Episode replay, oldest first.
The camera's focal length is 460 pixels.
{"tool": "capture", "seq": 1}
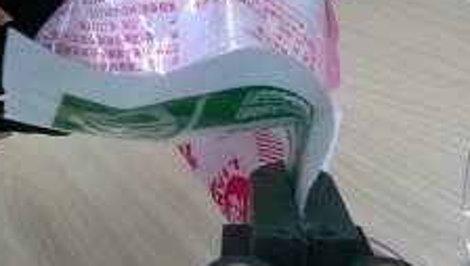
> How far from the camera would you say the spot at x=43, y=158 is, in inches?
around 16.1 inches
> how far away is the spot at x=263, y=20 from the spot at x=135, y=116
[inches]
around 3.1 inches
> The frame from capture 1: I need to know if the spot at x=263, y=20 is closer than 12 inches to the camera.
yes
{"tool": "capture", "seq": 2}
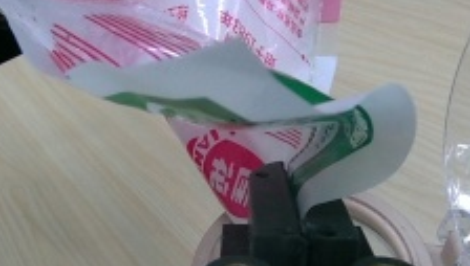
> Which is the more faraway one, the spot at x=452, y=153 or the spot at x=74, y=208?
the spot at x=74, y=208
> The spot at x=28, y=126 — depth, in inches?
around 15.9 inches
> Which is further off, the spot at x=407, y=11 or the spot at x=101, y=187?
the spot at x=407, y=11
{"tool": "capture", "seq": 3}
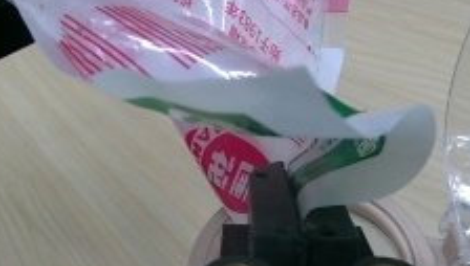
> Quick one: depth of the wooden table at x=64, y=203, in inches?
around 12.4 inches
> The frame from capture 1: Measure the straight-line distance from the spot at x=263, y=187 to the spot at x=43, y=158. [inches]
around 14.0 inches
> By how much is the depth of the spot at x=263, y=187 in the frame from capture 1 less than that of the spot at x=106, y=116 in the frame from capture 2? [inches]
11.6 inches
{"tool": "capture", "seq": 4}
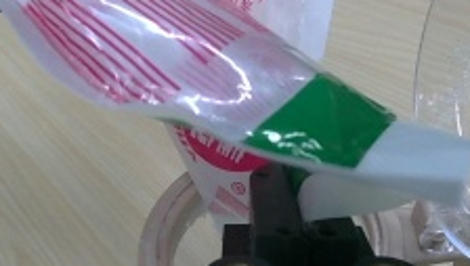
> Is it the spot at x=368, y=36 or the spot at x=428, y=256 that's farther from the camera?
the spot at x=368, y=36
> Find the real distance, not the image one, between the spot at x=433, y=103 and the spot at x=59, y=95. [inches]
around 12.2 inches
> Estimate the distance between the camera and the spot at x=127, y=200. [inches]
around 10.9 inches
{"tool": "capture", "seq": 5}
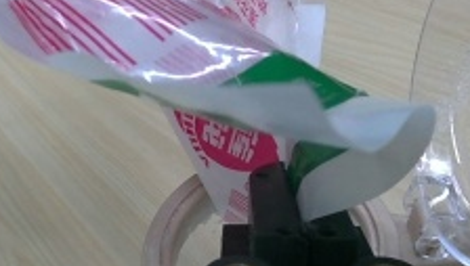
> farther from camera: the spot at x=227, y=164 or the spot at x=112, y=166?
the spot at x=112, y=166
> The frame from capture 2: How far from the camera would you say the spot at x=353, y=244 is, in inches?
around 3.1 inches
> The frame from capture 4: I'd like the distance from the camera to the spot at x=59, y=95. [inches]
around 14.5 inches
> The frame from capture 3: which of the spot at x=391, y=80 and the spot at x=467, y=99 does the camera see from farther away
the spot at x=391, y=80
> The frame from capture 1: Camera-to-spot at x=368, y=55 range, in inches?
around 18.1 inches
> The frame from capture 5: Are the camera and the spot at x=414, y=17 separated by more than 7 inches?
yes
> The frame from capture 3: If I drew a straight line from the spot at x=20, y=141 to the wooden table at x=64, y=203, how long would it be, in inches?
around 3.8 inches
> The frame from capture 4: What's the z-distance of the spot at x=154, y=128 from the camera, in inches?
around 12.6 inches
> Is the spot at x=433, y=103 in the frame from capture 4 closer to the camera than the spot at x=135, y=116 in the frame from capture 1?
no
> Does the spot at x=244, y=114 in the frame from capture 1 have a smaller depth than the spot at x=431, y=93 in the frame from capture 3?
yes
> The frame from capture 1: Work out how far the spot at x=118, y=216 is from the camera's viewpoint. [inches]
around 13.2 inches
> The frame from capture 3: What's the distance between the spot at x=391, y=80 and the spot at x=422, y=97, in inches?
around 1.2 inches
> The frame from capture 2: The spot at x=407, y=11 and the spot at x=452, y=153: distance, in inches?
around 13.5 inches
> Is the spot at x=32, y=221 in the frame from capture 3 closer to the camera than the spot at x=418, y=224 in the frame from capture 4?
no
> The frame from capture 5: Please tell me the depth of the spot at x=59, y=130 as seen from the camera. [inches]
around 13.5 inches
